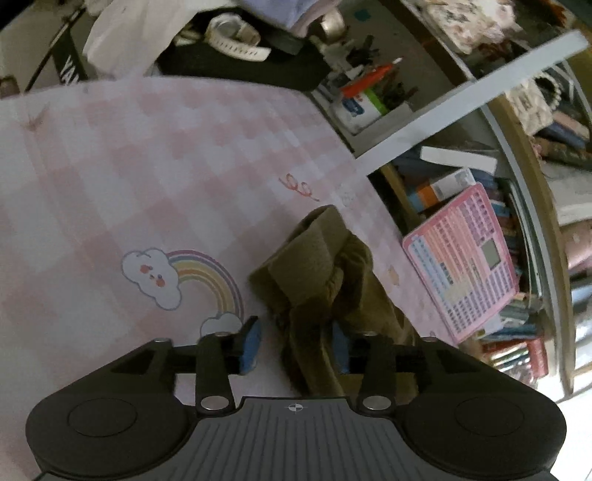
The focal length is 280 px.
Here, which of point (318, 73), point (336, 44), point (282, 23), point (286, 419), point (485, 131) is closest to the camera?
point (286, 419)

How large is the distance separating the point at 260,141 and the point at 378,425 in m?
0.29

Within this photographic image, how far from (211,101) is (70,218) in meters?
0.20

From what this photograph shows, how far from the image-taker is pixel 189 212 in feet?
0.59

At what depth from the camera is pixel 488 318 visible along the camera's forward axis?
530mm

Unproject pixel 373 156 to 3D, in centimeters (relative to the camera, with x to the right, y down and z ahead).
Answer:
(14.5, -18.7, 48.6)

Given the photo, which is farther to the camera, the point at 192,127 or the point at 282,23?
the point at 282,23

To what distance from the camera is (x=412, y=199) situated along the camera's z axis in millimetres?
514

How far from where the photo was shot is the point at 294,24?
280 mm

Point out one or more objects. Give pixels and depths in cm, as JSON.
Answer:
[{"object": "pink checked mat", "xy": [155, 178], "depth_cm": 16.8}, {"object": "pink keyboard toy", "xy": [463, 259], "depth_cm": 48.9}, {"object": "olive-brown garment", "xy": [326, 274], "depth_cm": 16.1}]

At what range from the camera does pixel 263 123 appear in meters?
0.30

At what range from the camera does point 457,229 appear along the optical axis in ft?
1.55

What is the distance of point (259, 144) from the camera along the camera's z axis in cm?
27.9

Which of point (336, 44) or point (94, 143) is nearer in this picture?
point (94, 143)

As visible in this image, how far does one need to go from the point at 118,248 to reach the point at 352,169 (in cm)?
41.0

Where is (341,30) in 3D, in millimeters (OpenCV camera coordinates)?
(92, -466, 429)

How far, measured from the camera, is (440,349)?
0.08 m

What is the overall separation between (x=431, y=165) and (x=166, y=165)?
49.6 cm
